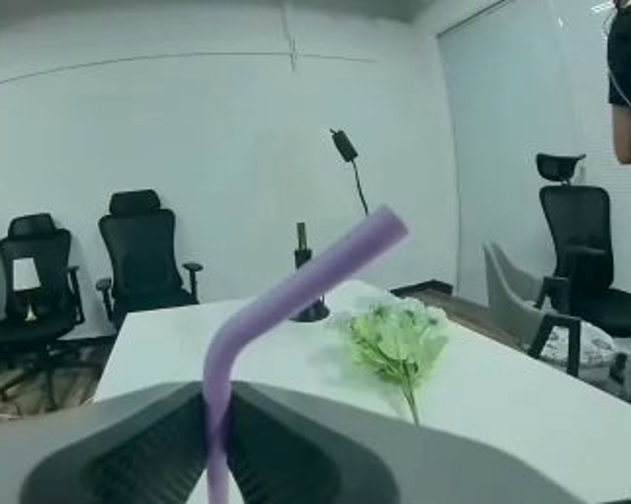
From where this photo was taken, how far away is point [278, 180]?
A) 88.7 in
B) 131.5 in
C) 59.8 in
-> A
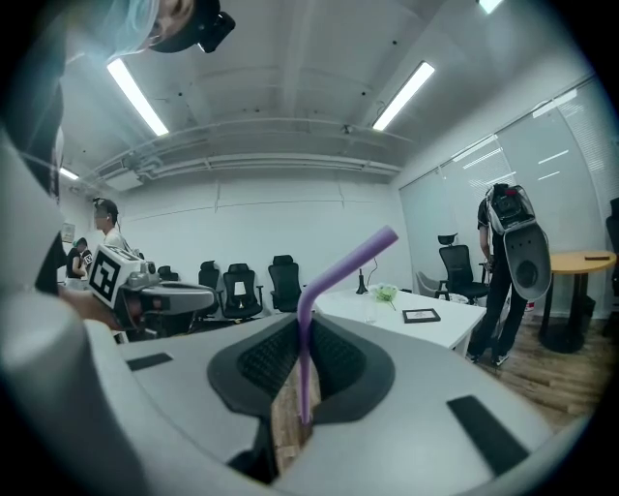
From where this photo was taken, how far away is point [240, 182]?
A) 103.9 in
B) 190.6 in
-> A
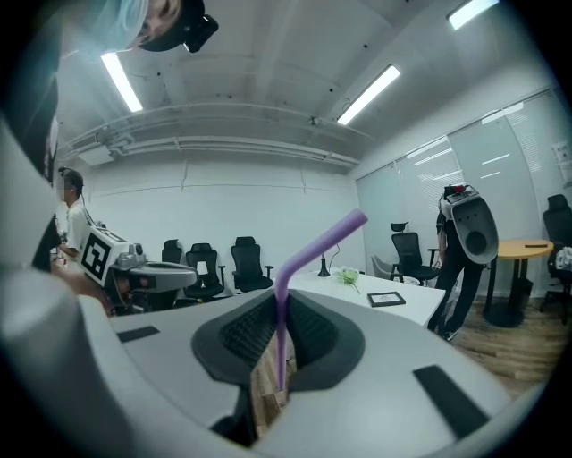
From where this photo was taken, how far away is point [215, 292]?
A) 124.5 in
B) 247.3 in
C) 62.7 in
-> C
